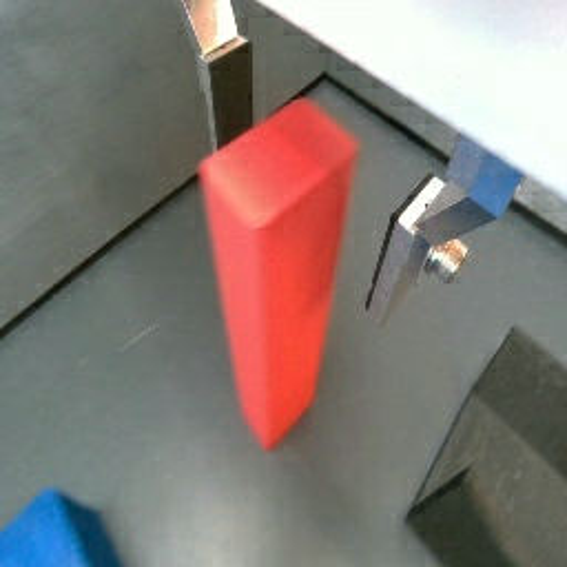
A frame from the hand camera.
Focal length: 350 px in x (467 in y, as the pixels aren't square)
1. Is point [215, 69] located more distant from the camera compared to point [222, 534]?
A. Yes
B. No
B
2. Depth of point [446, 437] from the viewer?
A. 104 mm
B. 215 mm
B
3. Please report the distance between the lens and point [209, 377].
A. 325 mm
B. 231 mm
B
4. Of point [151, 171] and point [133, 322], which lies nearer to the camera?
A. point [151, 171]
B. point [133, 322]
B
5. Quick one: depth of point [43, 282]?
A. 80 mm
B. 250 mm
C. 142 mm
B
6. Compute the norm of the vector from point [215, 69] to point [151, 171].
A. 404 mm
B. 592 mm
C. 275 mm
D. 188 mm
D
